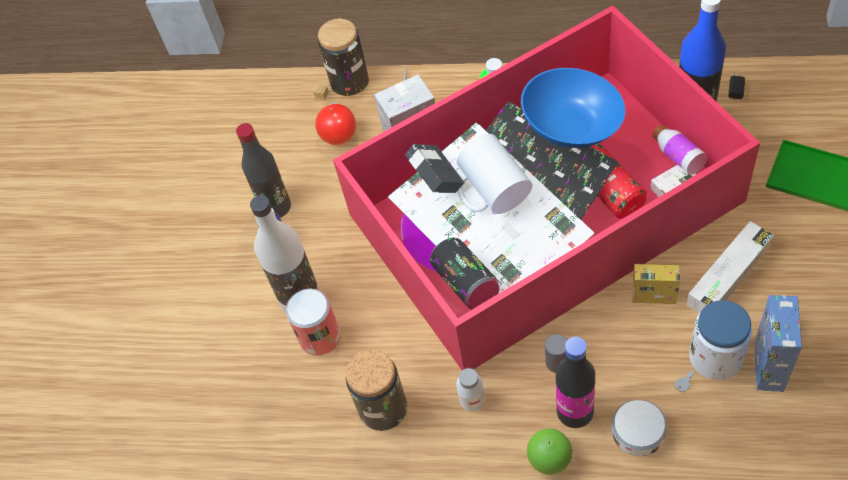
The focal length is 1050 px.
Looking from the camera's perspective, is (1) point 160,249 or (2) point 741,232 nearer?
(2) point 741,232

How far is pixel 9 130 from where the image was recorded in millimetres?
2190

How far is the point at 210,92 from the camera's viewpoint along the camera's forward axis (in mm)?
2183

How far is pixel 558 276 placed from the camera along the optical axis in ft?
5.56

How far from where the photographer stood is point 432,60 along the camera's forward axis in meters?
3.12

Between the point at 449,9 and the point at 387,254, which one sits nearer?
the point at 387,254

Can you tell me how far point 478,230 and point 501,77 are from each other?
0.30 m

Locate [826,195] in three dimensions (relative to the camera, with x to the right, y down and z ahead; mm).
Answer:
(714, -79, 1872)

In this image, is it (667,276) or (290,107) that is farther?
(290,107)

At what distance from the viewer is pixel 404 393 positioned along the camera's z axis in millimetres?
1716

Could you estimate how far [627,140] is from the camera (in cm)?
198.8

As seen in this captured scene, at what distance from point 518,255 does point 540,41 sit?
147.5 cm

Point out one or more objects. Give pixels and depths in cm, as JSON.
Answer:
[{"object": "bottle", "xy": [575, 385], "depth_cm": 157.0}, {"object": "box", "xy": [434, 168], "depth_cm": 179.1}]

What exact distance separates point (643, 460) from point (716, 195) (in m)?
0.47

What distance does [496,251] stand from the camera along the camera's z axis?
1794mm

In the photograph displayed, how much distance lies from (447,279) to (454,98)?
0.35 metres

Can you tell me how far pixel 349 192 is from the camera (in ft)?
6.07

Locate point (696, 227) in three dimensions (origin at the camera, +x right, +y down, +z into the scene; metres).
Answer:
(0.478, -0.022, 1.852)
